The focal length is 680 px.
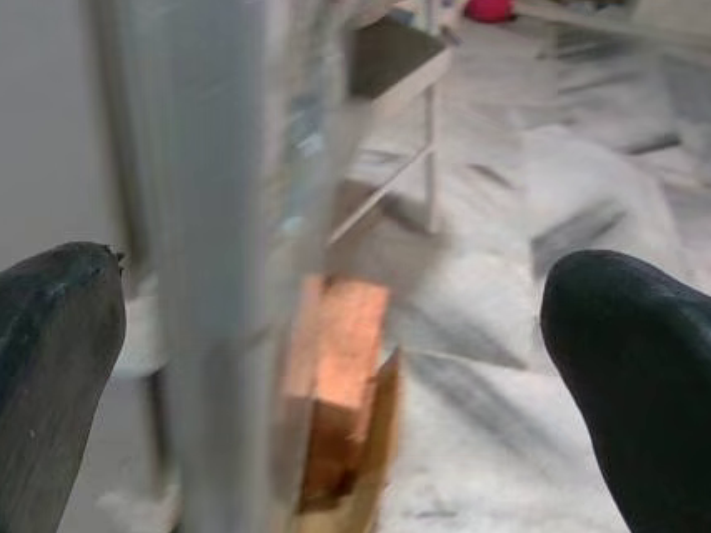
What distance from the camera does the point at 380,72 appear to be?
951mm

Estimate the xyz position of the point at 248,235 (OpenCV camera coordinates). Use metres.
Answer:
(-0.030, -0.009, 0.191)

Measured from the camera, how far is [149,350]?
0.229 meters

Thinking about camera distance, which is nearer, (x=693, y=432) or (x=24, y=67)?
(x=693, y=432)

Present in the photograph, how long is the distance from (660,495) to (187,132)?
0.131 metres

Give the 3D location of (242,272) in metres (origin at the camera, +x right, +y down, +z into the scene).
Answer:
(-0.034, 0.002, 0.200)

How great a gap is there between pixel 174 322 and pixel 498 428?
0.876 metres

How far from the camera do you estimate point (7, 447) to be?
0.062 m

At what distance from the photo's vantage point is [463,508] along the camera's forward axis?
92.6 centimetres

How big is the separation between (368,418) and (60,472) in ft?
2.733

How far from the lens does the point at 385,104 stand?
92.9 cm

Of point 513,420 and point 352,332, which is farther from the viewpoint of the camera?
point 513,420

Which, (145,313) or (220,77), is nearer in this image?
(220,77)

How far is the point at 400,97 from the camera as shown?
3.155 feet

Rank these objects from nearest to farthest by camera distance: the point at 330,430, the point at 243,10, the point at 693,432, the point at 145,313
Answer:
the point at 693,432
the point at 243,10
the point at 145,313
the point at 330,430

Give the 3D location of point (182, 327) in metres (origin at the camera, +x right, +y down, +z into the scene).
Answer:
(-0.057, 0.020, 0.219)

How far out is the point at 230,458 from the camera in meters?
0.273

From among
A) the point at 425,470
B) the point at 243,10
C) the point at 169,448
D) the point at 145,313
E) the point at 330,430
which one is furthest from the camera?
the point at 425,470

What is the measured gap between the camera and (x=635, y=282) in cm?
8.8

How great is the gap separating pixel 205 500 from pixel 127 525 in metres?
0.046

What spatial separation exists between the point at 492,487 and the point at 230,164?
874 mm

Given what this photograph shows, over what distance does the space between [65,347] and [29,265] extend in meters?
0.013

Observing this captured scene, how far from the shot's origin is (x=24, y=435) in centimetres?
6.5
